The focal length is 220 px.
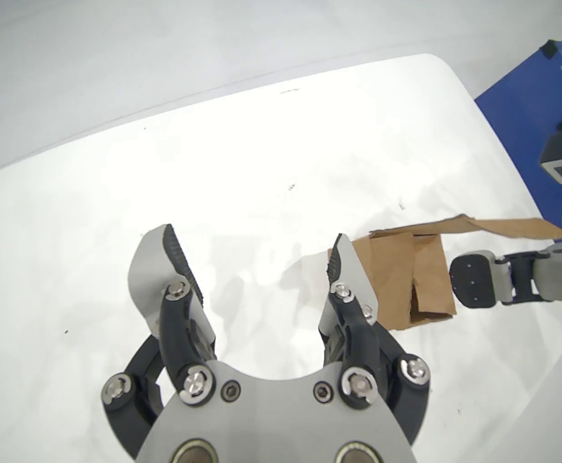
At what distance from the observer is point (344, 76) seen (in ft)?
1.122

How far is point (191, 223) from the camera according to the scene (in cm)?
23.6

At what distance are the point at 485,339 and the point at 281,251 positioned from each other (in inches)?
12.51

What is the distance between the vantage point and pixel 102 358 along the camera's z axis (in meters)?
0.185

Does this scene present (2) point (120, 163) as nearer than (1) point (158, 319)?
No

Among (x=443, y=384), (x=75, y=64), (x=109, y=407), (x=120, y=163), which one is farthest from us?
(x=75, y=64)

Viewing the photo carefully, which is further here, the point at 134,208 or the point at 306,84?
the point at 306,84

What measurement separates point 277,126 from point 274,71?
116.5 centimetres

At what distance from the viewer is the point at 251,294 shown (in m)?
0.232

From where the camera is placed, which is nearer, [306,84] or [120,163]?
[120,163]

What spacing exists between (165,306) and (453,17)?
313.5 cm

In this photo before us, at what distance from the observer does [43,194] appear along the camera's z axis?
0.207 metres

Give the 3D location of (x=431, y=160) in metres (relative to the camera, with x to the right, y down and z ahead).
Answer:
(0.236, -0.112, 0.342)

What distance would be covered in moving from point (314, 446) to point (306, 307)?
0.199 m

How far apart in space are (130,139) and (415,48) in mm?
2148

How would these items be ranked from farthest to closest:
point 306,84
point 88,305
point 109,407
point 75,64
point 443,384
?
point 75,64 → point 306,84 → point 443,384 → point 88,305 → point 109,407

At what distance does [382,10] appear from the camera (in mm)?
1588

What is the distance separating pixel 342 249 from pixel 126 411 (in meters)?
0.105

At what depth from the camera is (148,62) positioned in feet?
3.409

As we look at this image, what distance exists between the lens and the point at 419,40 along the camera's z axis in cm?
160.2

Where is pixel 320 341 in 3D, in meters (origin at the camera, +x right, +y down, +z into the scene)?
(0.044, 0.122, 0.235)

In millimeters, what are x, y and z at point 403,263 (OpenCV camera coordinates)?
(112, 29, 199)

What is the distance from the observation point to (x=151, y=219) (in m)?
0.227
